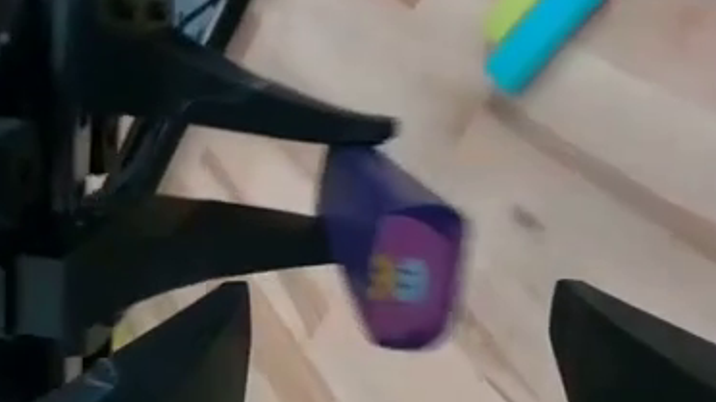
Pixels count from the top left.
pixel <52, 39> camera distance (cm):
13.2
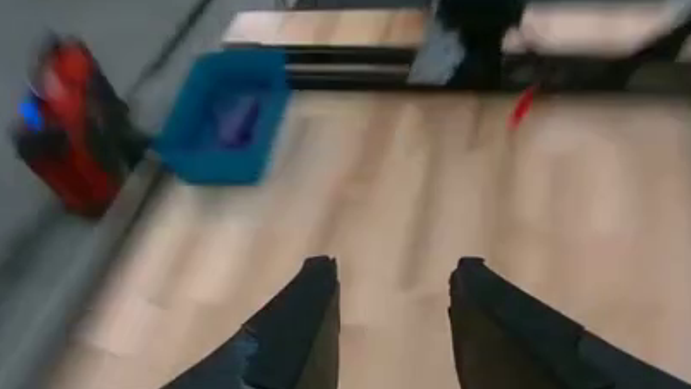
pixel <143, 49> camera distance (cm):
248.7
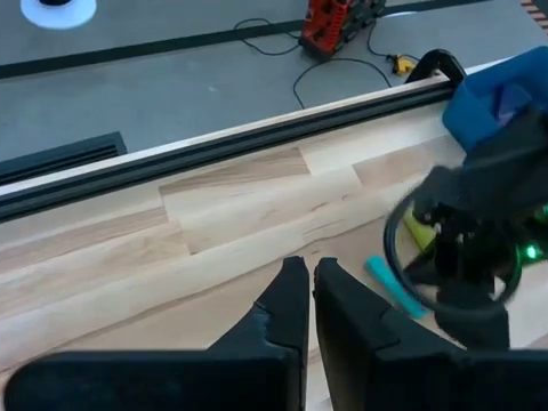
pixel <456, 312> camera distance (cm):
26.7
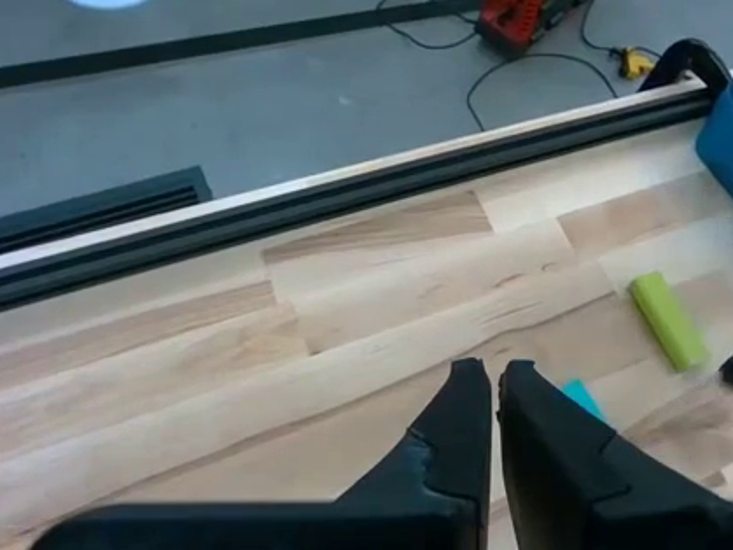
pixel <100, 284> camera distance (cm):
40.9
